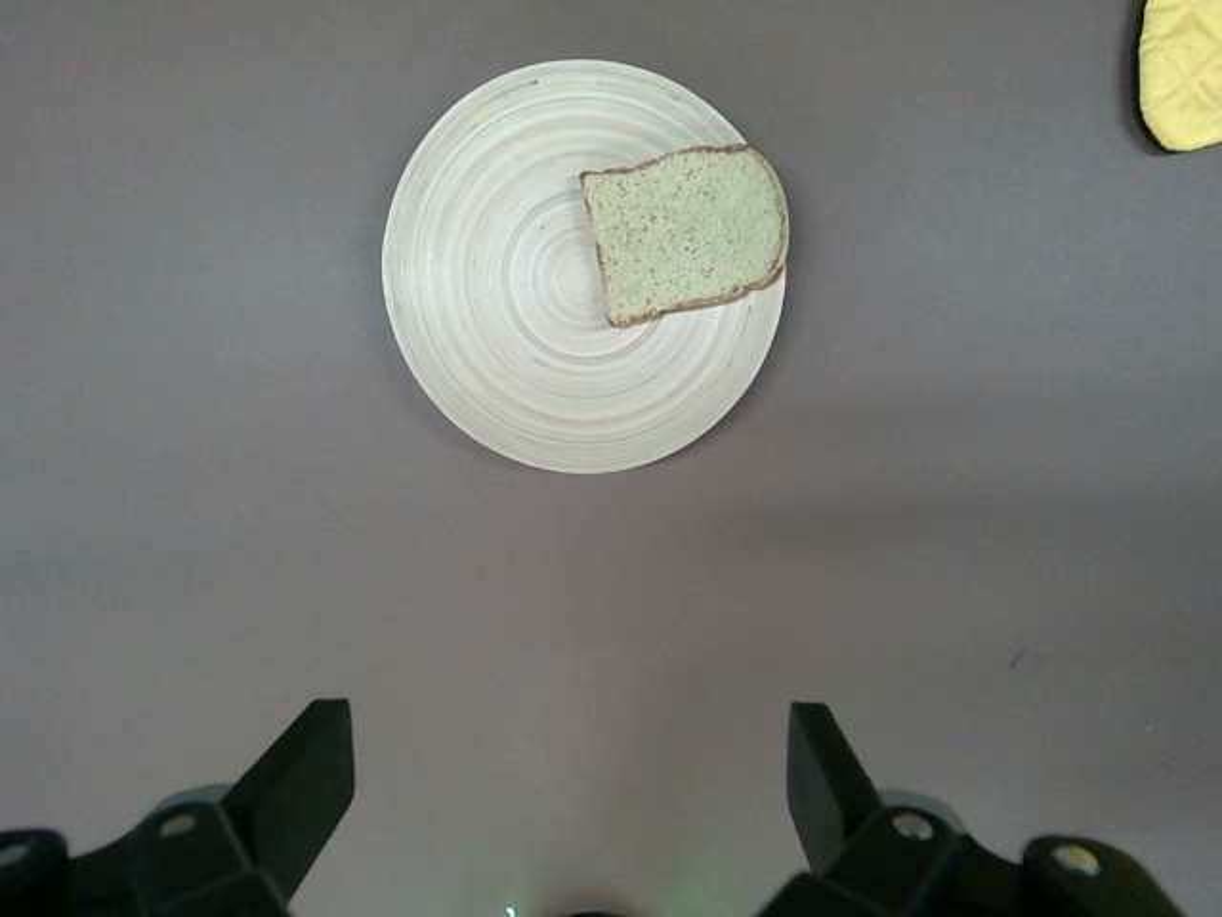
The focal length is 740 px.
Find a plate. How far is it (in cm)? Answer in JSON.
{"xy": [510, 344], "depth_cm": 58.7}
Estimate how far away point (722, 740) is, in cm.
66.3
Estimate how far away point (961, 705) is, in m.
0.653
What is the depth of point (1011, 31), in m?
0.553
